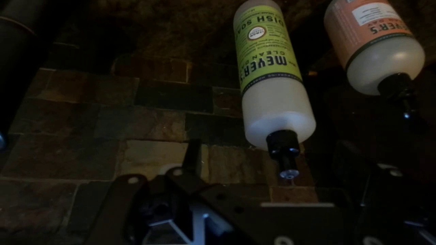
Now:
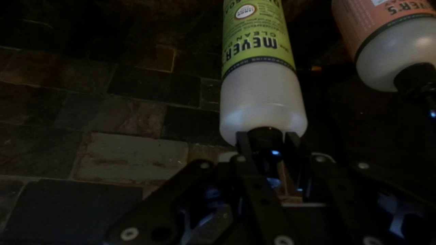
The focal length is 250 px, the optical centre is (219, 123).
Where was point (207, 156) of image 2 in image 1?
[224, 155]
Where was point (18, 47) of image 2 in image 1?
[53, 67]
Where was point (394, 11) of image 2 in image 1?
[375, 31]
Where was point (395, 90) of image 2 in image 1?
[379, 93]
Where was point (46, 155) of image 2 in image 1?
[91, 161]
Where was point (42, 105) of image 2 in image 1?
[82, 118]
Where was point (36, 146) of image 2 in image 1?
[82, 154]
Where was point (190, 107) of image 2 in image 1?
[206, 114]
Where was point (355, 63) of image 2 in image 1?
[345, 72]
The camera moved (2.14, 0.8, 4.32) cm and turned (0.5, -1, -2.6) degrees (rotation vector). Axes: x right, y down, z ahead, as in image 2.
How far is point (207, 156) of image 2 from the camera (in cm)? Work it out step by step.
Match in image 1: (224, 155)
Lens distortion: small
With the camera's turn undone = (224, 155) rotated by (-0.5, 1, 2.6) degrees = (227, 158)
Disparity in x = 227 - 207 = 20 px
Pixels from centre = 227 - 219 = 8 px
Depth = (focal length * move right - pixels from centre * move ahead) / disparity = (250 * 2.14 - 8 * 4.32) / 20 = (535 - 34.56) / 20 = 500.44 / 20 = 25.0 cm
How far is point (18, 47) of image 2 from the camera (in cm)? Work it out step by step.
Match in image 1: (53, 67)
Lens distortion: small
With the camera's turn undone = (53, 67) rotated by (-0.5, 1, 2.6) degrees = (62, 63)
Disparity in x = 62 - 18 = 44 px
Pixels from centre = 62 - 219 = -157 px
Depth = (focal length * move right - pixels from centre * move ahead) / disparity = (250 * 2.14 - (-157) * 4.32) / 44 = (535 - (-678.24)) / 44 = 1213.24 / 44 = 27.6 cm
